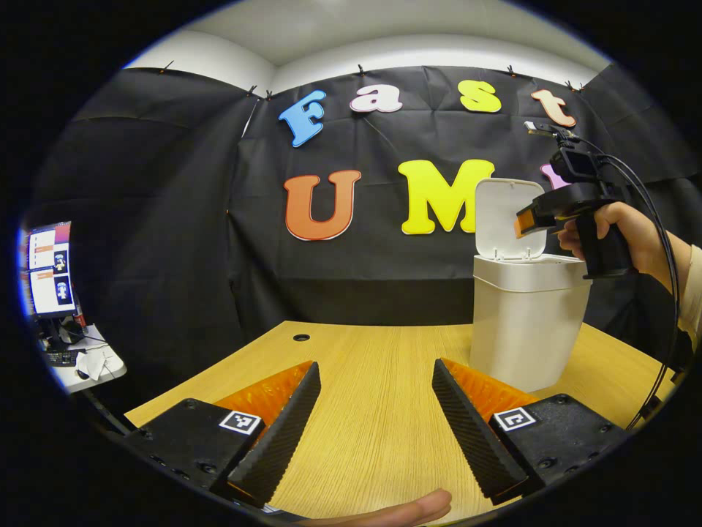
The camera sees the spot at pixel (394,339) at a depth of 24.5 inches.
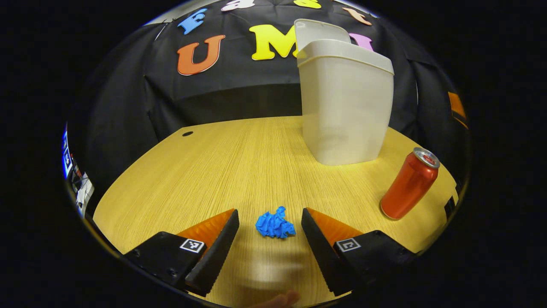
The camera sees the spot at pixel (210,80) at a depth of 20.3 inches.
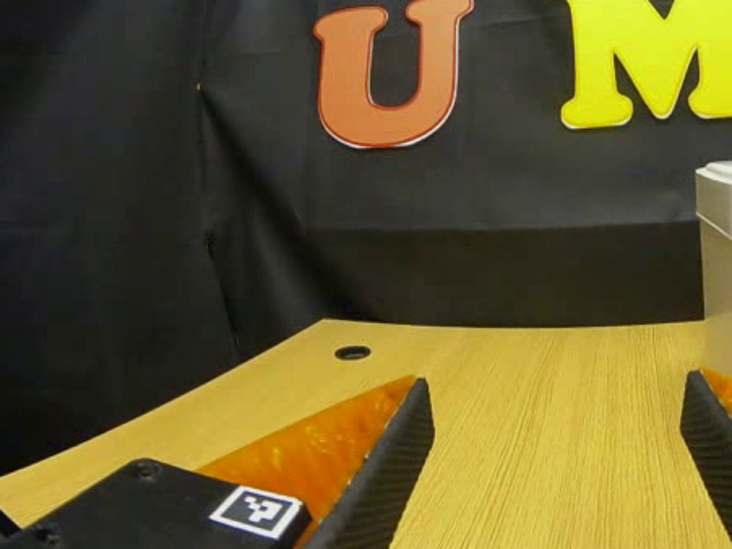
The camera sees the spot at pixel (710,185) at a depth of 12.1 inches.
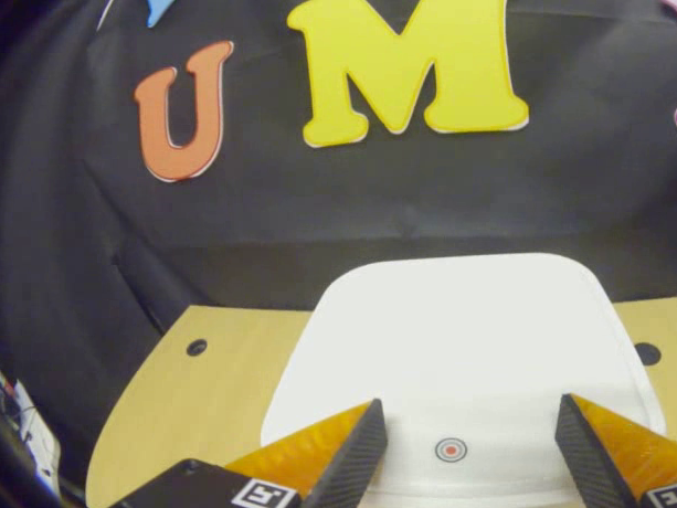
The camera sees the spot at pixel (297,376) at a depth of 8.2 inches.
